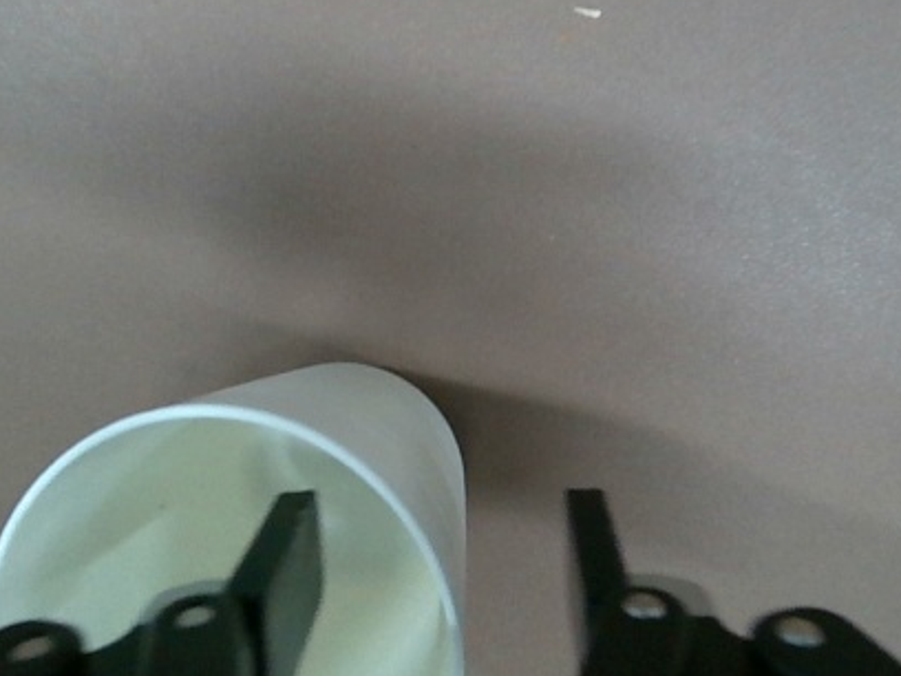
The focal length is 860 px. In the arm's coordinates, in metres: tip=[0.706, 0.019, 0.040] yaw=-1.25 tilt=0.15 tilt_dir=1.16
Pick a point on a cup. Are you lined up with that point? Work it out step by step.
Cup: at (363, 451)
Going straight down, the gripper lands at: (448, 512)
Error right in the image ~ -0.008 m
Error up in the image ~ 0.025 m
Image right, in the arm's axes = (cos(yaw), sin(yaw)) = (cos(-1.25), sin(-1.25)) = (0.315, -0.949)
Image up, in the arm's axes = (-sin(yaw), cos(yaw)) = (0.949, 0.315)
Move = error right * image right + error up * image up = -0.008 * (0.315, -0.949) + 0.025 * (0.949, 0.315) = (0.021, 0.015) m
Goal = tip + move = (0.706, 0.019) + (0.021, 0.015) = (0.727, 0.034) m
Length of the move = sqrt(0.021**2 + 0.015**2) = 0.026 m
Lined up (within 0.02 m)? 0.026 >= 0.02, so no
